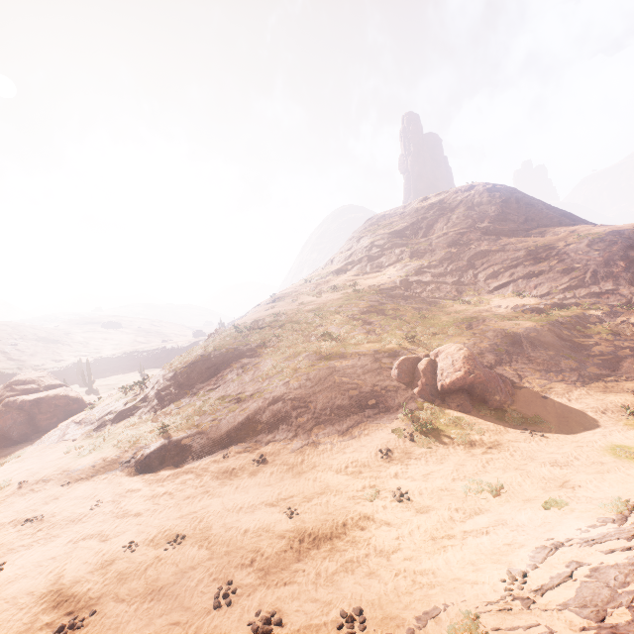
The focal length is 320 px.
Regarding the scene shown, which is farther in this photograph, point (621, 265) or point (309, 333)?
point (621, 265)

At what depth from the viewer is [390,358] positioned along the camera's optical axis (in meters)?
19.2

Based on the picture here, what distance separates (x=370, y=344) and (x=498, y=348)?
25.2 feet

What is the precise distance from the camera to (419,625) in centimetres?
567

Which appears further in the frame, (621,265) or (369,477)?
(621,265)

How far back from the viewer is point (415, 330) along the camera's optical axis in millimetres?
22812

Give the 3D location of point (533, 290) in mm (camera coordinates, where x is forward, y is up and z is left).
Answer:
(27641, 2289, -18873)

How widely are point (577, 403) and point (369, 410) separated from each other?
9.59 m

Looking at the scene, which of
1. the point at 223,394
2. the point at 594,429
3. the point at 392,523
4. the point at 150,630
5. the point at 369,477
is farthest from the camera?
the point at 223,394

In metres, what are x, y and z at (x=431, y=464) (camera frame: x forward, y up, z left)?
(12.15, -5.64, -4.38)

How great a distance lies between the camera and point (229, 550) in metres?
9.25

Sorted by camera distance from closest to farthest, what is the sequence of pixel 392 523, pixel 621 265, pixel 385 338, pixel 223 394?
pixel 392 523 → pixel 223 394 → pixel 385 338 → pixel 621 265

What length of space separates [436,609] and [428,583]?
2.89 ft

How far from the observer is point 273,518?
10.4m

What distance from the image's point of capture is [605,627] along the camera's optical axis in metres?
4.55

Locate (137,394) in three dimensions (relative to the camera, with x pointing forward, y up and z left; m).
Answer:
(21.58, -5.29, 12.24)

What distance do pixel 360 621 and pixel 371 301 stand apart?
2364cm

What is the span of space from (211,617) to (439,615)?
4995mm

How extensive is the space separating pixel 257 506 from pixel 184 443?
6476mm

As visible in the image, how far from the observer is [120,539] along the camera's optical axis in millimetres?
10484

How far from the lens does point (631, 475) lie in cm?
964

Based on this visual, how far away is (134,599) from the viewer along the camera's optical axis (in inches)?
316
